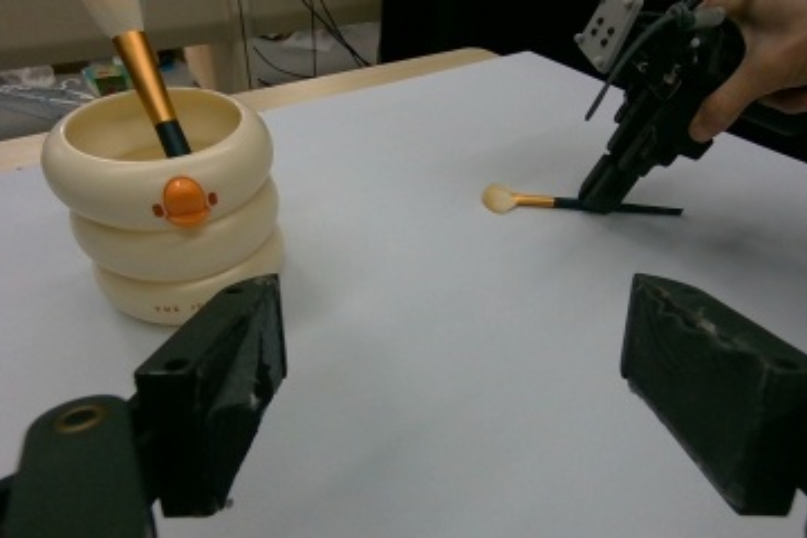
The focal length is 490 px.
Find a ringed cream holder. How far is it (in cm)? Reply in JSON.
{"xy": [173, 218], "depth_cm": 20.9}
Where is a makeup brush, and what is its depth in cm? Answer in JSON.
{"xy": [124, 28], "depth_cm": 24.1}
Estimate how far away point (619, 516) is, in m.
0.211
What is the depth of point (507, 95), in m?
0.551
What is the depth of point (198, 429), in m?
0.067
